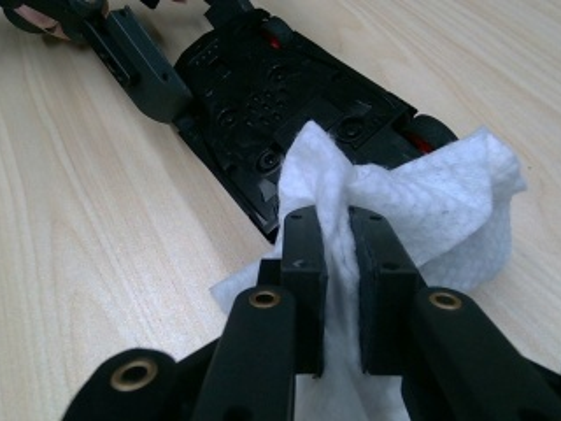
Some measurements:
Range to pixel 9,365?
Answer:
The camera is 5.6 in from pixel 9,365.
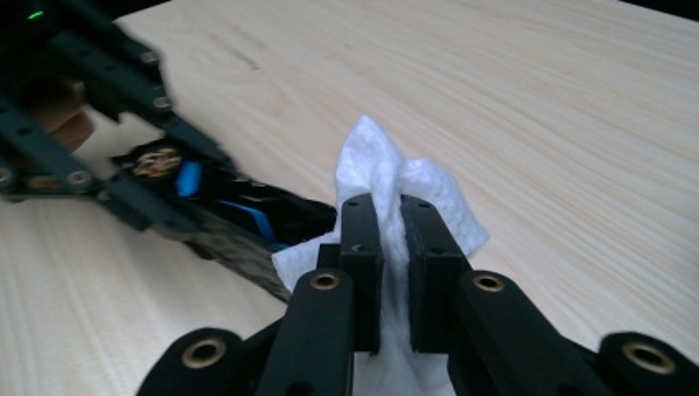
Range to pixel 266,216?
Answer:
The camera is 5.6 in from pixel 266,216.
